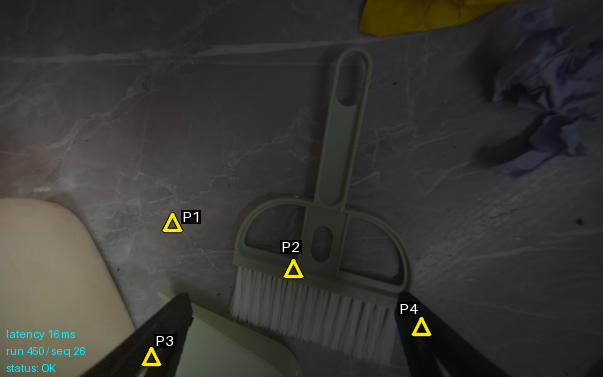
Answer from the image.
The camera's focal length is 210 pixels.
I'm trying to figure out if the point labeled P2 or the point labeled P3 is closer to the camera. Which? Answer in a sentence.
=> That would be the point labeled P3.
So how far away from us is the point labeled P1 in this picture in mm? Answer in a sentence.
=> That's 152 millimetres.
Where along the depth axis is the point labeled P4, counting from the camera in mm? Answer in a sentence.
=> The point labeled P4 sits about 79 millimetres away.
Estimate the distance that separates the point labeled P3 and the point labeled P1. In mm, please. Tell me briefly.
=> Around 97 millimetres, point to point.
